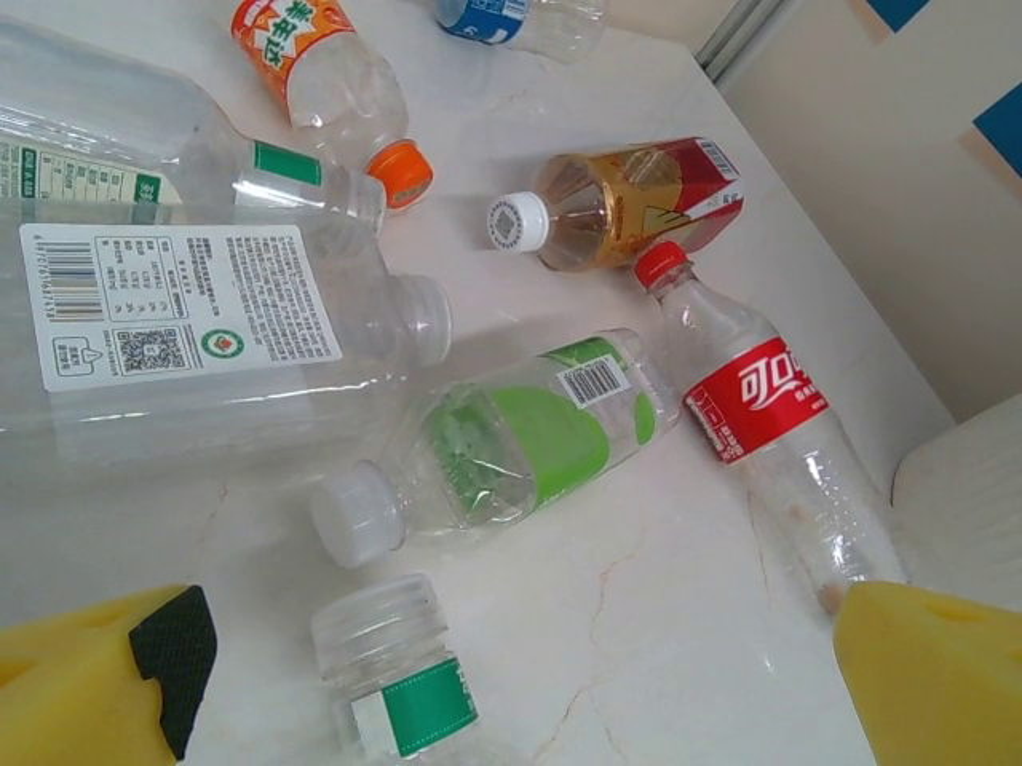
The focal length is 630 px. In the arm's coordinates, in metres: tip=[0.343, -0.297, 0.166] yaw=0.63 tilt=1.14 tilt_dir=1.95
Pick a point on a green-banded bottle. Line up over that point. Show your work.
Green-banded bottle: pixel (392, 672)
Going straight down, the gripper lands at: (304, 731)
Gap right in the image ≈ 0.013 m
Gap up in the image ≈ 0.011 m
Image right, in the arm's axes = (cos(yaw), sin(yaw)) = (cos(0.63), sin(0.63)) = (0.808, 0.589)
Image up, in the arm's axes = (-sin(yaw), cos(yaw)) = (-0.589, 0.808)
Move = gap right · image right + gap up · image up = 0.013 · (0.808, 0.589) + 0.011 · (-0.589, 0.808) = (0.004, 0.017) m
Goal = tip + move = (0.343, -0.297) + (0.004, 0.017) = (0.347, -0.280) m
Distance to move = √(0.004² + 0.017²) = 0.017 m
Lined up to begin with (within 0.02 m)? 0.017 < 0.02, so yes
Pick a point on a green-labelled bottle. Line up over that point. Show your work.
Green-labelled bottle: pixel (511, 439)
Going straight down, the gripper lands at: (304, 731)
Gap right in the image ≈ 0.044 m
Gap up in the image ≈ 0.089 m
Image right, in the arm's axes = (cos(yaw), sin(yaw)) = (cos(0.63), sin(0.63)) = (0.808, 0.589)
Image up, in the arm's axes = (-sin(yaw), cos(yaw)) = (-0.589, 0.808)
Move = gap right · image right + gap up · image up = 0.044 · (0.808, 0.589) + 0.089 · (-0.589, 0.808) = (-0.017, 0.098) m
Goal = tip + move = (0.343, -0.297) + (-0.017, 0.098) = (0.326, -0.199) m
Distance to move = √((-0.017)² + 0.098²) = 0.099 m
Lined up to begin with (within 0.02 m)? 0.099 ≥ 0.02, so no
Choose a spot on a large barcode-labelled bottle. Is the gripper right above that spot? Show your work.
Large barcode-labelled bottle: pixel (194, 319)
Going straight down, the gripper lands at: (304, 731)
Gap right in the image ≈ -0.066 m
Gap up in the image ≈ 0.105 m
Image right, in the arm's axes = (cos(yaw), sin(yaw)) = (cos(0.63), sin(0.63)) = (0.808, 0.589)
Image up, in the arm's axes = (-sin(yaw), cos(yaw)) = (-0.589, 0.808)
Move = gap right · image right + gap up · image up = -0.066 · (0.808, 0.589) + 0.105 · (-0.589, 0.808) = (-0.115, 0.046) m
Goal = tip + move = (0.343, -0.297) + (-0.115, 0.046) = (0.228, -0.251) m
Distance to move = √((-0.115)² + 0.046²) = 0.124 m
Lined up (within 0.02 m)? 0.124 ≥ 0.02, so no
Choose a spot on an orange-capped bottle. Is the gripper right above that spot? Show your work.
Orange-capped bottle: pixel (328, 82)
Going straight down, the gripper lands at: (304, 731)
Gap right in the image ≈ -0.051 m, ignoring height (the point only appears right of the landing spot because of the viewpoint)
Gap up in the image ≈ 0.260 m
Image right, in the arm's axes = (cos(yaw), sin(yaw)) = (cos(0.63), sin(0.63)) = (0.808, 0.589)
Image up, in the arm's axes = (-sin(yaw), cos(yaw)) = (-0.589, 0.808)
Move = gap right · image right + gap up · image up = -0.051 · (0.808, 0.589) + 0.260 · (-0.589, 0.808) = (-0.194, 0.180) m
Goal = tip + move = (0.343, -0.297) + (-0.194, 0.180) = (0.149, -0.117) m
Distance to move = √((-0.194)² + 0.180²) = 0.265 m
Lined up (within 0.02 m)? 0.265 ≥ 0.02, so no
